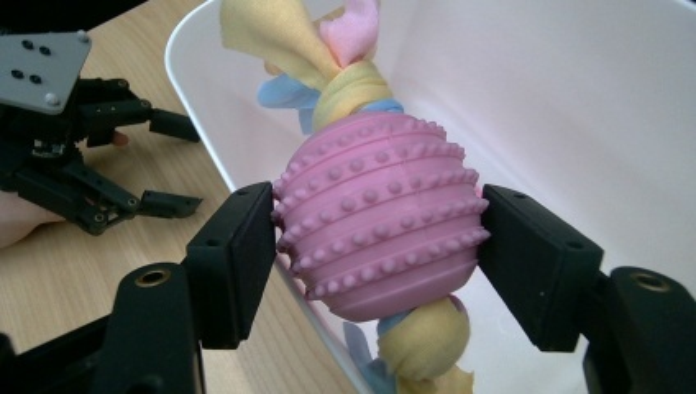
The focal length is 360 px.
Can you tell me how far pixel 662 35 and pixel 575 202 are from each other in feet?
0.359

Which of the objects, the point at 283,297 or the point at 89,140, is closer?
the point at 283,297

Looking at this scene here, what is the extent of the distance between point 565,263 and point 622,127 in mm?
156

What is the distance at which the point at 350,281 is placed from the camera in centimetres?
7.7

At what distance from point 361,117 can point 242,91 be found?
146mm

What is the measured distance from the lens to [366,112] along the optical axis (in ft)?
0.301

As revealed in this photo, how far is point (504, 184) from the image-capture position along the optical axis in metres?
0.259

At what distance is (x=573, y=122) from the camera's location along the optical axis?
0.203m

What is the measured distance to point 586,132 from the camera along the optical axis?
0.198 metres

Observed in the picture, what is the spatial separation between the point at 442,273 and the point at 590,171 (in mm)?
180

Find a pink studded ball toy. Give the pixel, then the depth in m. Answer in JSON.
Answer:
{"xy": [373, 197], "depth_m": 0.078}

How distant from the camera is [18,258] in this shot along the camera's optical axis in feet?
0.931

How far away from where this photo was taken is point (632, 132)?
17.7cm

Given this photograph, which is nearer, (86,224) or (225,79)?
(225,79)

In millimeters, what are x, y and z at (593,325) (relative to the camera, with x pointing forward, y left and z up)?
(68, -47, -25)

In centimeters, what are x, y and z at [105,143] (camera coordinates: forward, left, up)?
(29.6, 20.2, 4.4)

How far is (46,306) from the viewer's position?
10.40 inches

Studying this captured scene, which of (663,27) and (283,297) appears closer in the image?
(663,27)
